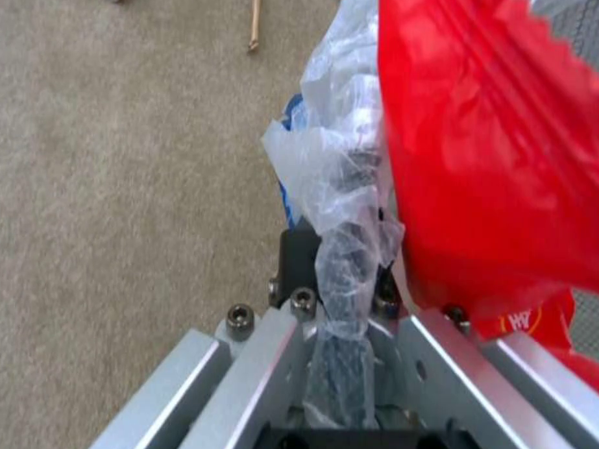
Out of pixel column 151, row 270 and pixel column 158, row 49, closest to the camera is pixel column 151, row 270.
The camera is separated from pixel column 132, row 361 by 37.7 centimetres.
Pixel column 86, row 315 has a depth from the camera of 38.5 centimetres.
The distance between the lens and pixel column 7, row 153 is 43.5 centimetres.
The camera sees pixel column 176, row 97 at a depth of 51.4 centimetres.
Pixel column 50, row 19 appears at a camera distance of 52.3 centimetres.
